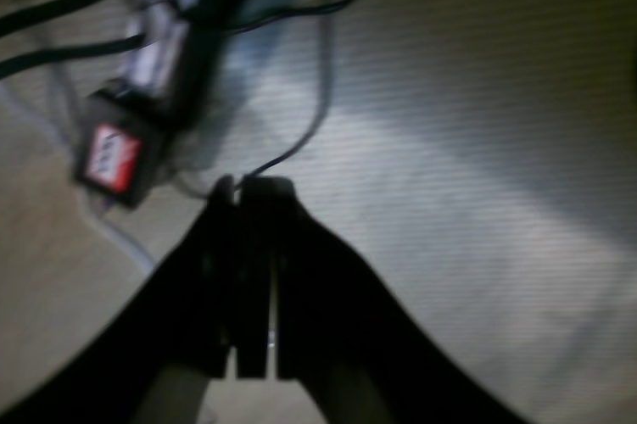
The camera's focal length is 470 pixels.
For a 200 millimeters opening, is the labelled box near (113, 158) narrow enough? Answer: yes
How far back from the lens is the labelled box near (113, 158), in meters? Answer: about 0.532 meters
